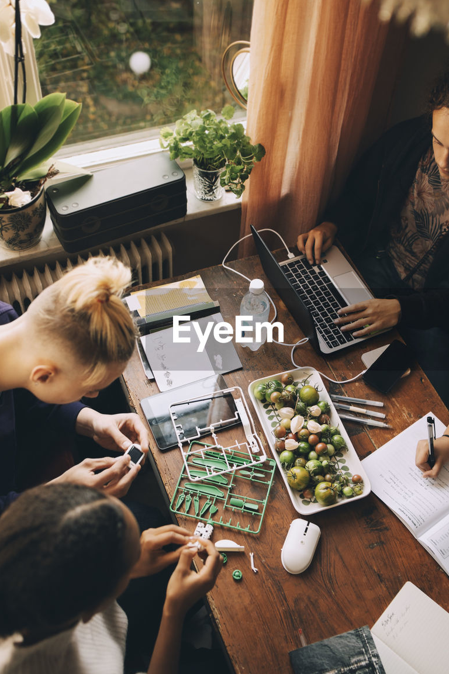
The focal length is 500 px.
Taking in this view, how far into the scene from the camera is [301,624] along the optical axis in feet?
3.32

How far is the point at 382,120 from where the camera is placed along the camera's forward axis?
1.69 metres

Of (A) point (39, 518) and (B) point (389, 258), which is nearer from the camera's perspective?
(A) point (39, 518)

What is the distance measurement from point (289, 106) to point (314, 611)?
129cm

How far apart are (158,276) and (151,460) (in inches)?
33.4

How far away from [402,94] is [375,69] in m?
0.37

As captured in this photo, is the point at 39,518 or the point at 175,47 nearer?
the point at 39,518

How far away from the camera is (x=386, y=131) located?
169 centimetres

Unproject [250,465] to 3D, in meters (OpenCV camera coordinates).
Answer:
(0.06, 0.30, 1.16)

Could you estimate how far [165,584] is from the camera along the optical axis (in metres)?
1.36

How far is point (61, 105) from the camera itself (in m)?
1.32

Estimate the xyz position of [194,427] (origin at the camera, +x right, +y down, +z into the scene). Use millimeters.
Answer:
(-72, 218, 1221)

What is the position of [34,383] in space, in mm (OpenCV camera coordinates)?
(-392, 96, 1033)

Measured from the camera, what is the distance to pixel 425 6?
1.24 m

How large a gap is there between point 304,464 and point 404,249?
2.88 ft

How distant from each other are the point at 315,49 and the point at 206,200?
579 mm

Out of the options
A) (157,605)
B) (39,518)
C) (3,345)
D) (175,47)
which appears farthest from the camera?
(175,47)

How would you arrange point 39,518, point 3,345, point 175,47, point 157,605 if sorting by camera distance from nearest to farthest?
point 39,518
point 3,345
point 157,605
point 175,47

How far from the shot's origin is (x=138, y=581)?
1.33 metres

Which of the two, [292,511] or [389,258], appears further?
[389,258]

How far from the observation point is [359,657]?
0.98 meters

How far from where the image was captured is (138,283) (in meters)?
1.91

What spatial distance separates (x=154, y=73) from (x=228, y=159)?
54cm
